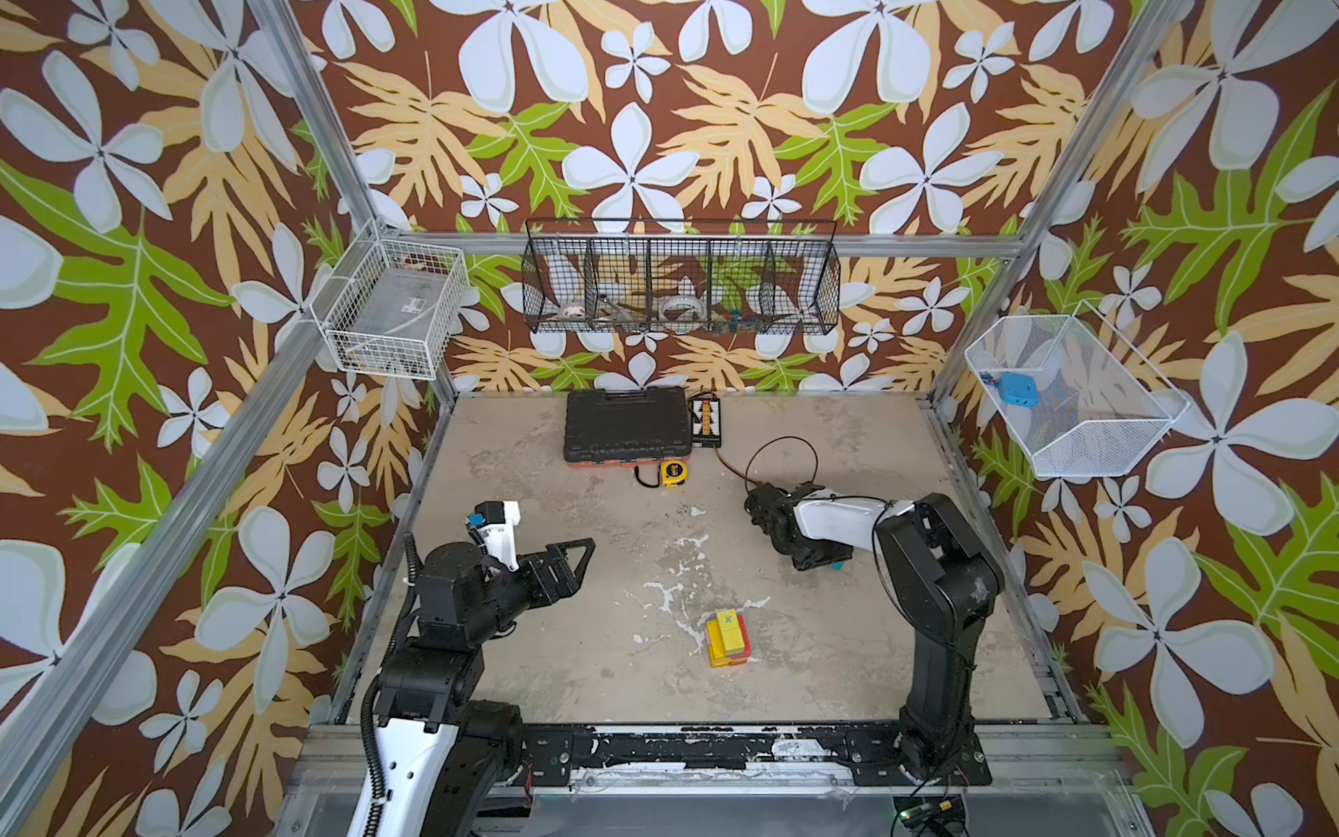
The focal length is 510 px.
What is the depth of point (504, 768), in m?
0.66
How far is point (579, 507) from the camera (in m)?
1.04
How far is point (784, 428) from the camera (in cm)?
117.0
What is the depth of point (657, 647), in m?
0.86
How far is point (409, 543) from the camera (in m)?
0.53
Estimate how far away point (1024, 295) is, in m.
0.98
